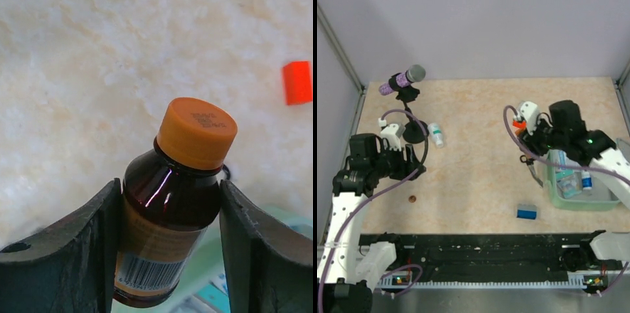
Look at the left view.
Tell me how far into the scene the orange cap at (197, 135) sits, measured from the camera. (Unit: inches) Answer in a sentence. The orange cap at (197, 135) lies at roughly 4.6 inches from the camera.
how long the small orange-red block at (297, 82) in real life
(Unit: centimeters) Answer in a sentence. Physically, the small orange-red block at (297, 82) is about 5.4 centimeters in length.
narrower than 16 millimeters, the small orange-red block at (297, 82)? No.
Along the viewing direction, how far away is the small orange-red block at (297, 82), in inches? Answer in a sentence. The small orange-red block at (297, 82) sits 14.7 inches from the camera.
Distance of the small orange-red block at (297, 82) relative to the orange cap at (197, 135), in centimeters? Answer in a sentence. Measured in 3D, the distance from the orange cap at (197, 135) to the small orange-red block at (297, 82) is 29.8 centimeters.
